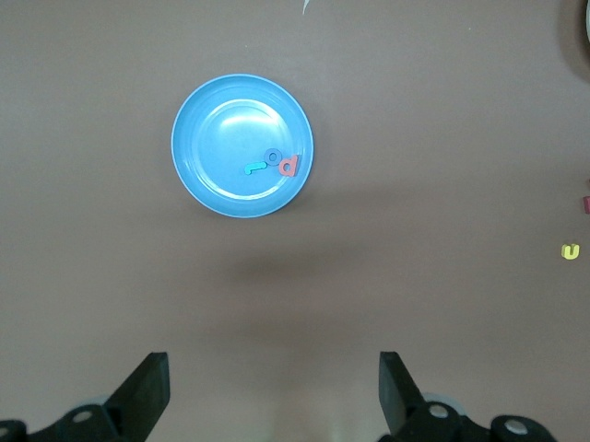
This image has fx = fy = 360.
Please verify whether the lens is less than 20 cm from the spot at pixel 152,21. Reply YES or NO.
NO
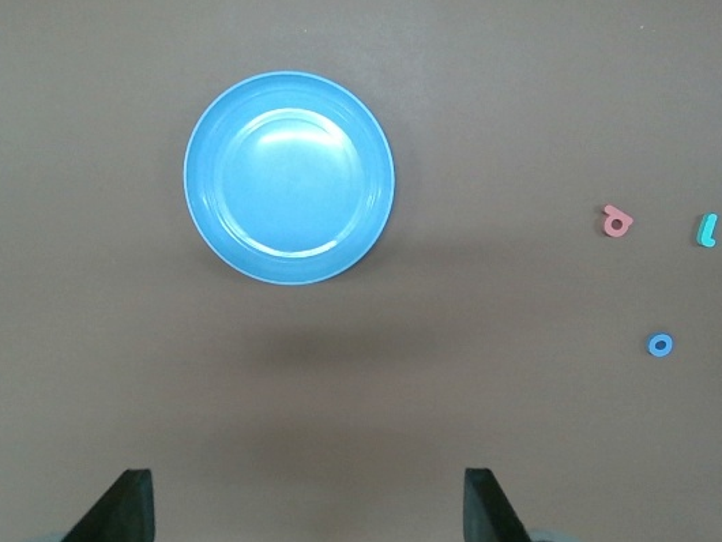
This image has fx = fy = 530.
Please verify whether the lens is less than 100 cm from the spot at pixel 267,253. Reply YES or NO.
YES
